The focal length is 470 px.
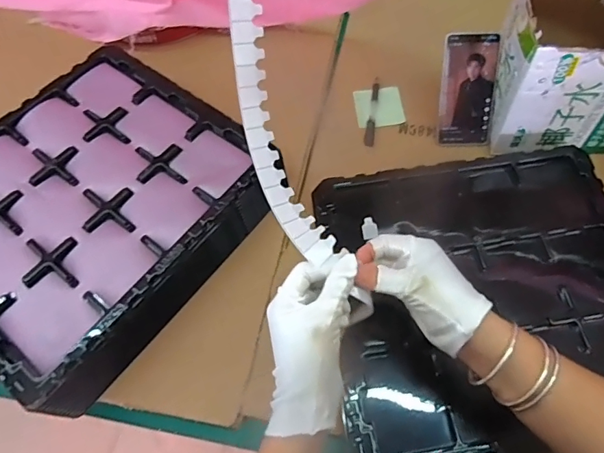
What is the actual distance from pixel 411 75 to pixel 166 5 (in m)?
0.409

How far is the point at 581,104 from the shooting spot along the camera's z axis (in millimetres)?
566

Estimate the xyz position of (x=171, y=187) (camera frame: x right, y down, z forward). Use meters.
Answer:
(-0.160, -0.052, 0.594)

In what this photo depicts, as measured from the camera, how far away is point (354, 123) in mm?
714

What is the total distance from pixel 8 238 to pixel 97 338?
178mm

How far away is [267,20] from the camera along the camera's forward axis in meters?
0.814

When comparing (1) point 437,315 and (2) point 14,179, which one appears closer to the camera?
(1) point 437,315

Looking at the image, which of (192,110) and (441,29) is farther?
(441,29)

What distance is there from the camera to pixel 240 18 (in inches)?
16.39

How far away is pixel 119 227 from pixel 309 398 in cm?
32.6

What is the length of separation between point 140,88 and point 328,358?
48.4 centimetres

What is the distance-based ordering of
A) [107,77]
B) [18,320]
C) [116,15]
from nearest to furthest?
[18,320] < [107,77] < [116,15]

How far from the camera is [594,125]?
23.77 inches

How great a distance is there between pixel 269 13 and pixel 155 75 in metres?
0.267

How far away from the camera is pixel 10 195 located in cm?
60.2

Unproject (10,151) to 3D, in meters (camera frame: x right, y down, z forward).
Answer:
(-0.375, -0.102, 0.634)

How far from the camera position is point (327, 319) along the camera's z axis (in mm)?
386

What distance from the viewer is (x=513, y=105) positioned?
22.53 inches

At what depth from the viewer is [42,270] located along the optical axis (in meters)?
0.559

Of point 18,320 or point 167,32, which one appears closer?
point 18,320

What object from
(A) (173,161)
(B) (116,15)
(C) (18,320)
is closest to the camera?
(C) (18,320)

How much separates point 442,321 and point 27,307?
443 millimetres

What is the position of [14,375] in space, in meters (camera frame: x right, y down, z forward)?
(-0.283, 0.144, 0.509)
